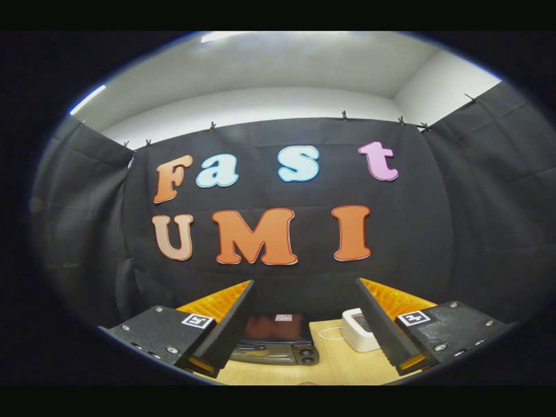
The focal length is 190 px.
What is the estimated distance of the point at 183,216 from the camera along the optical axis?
0.81 m

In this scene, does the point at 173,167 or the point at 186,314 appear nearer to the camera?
the point at 186,314

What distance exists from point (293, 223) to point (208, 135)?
67.8 centimetres

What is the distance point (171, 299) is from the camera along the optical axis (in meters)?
0.78

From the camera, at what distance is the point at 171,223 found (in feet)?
2.69

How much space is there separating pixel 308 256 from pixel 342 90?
1683 millimetres

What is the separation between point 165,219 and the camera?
2.701ft

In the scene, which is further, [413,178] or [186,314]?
[413,178]

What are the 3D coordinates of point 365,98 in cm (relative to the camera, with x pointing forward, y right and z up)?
(133.3, 75.2, 118.6)

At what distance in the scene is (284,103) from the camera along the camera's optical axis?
1.31m

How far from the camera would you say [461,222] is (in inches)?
22.61

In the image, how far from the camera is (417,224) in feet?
2.21

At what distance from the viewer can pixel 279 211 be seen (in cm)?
74.8

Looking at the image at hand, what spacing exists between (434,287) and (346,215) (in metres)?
0.64

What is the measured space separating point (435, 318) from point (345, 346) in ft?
2.09

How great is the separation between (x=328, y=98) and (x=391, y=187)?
1165 millimetres

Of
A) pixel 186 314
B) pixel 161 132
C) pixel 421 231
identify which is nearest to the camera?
pixel 186 314

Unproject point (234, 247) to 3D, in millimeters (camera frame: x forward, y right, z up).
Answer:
(752, -183, -178)

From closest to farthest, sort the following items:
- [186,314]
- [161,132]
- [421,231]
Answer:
1. [186,314]
2. [421,231]
3. [161,132]

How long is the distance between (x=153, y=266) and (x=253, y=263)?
559 mm

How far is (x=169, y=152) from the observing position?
88.6cm

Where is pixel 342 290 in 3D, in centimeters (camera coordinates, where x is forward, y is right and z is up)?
(67.3, 25.3, -38.4)
